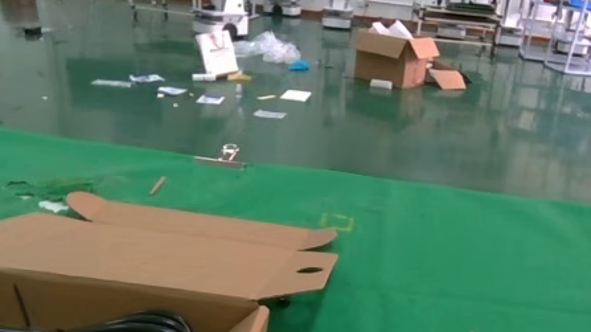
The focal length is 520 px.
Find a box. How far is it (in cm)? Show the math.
Location: (394, 58)
Endpoints: (356, 56), (427, 64)
Size in the image = √((427 − 356)² + (64 − 56)²) = 71 px
Real size ≈ 57.0 cm
Depth = focal length × real size ÷ size in the image = 520 × 57.0 ÷ 71 = 417.5 cm
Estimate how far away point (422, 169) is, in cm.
270.2
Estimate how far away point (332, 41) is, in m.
5.259
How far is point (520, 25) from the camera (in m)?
5.366
